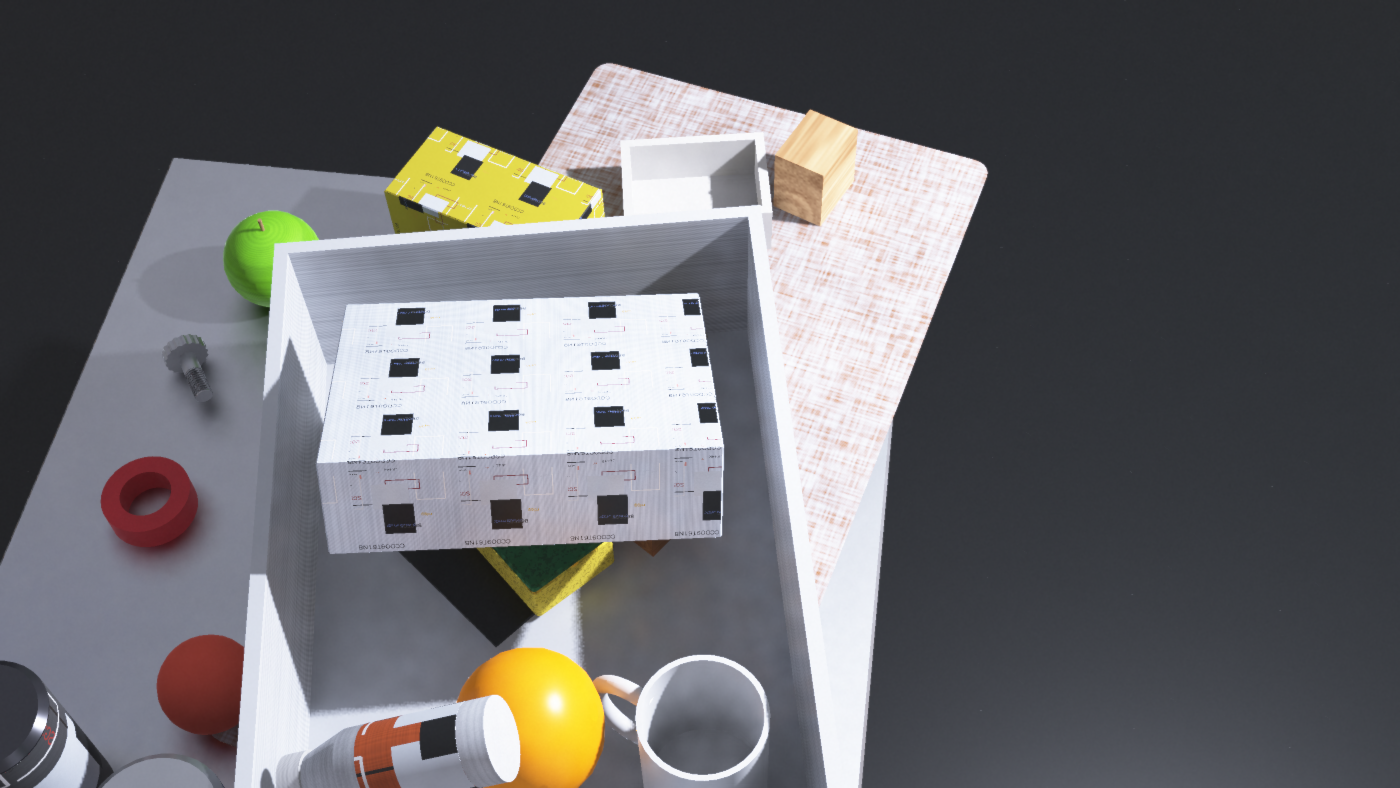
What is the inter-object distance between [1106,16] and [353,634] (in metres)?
1.66

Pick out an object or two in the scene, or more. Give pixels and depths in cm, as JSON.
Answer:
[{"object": "bolt", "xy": [189, 363], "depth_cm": 109.1}]

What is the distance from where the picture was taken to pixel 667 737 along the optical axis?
0.94m

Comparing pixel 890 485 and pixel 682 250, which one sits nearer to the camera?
pixel 682 250

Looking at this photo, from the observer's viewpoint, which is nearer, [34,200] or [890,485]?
[890,485]

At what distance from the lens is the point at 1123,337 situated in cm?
198.6

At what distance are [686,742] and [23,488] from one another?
1.22 metres

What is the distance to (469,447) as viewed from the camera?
85.7 centimetres

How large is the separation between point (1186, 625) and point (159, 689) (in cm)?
117.6

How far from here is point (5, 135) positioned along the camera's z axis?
7.249 ft

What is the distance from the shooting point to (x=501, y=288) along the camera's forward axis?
3.476 ft

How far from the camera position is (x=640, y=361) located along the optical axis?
929 millimetres

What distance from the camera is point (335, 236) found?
1177 millimetres

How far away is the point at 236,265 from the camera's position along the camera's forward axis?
1100mm

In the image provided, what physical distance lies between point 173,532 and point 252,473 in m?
0.06

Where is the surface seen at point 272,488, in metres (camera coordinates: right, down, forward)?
(-0.237, 0.052, 0.919)

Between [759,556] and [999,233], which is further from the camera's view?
[999,233]

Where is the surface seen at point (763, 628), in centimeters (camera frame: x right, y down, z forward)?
(3.8, 14.1, 99.2)
